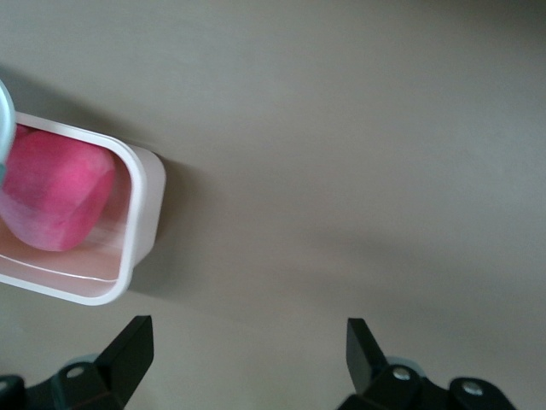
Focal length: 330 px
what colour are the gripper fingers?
black
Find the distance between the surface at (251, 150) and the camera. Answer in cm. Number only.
54.0
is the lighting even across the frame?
no, it's darker toward the top right
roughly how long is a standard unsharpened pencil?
about 19 cm
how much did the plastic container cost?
can't tell from the photo
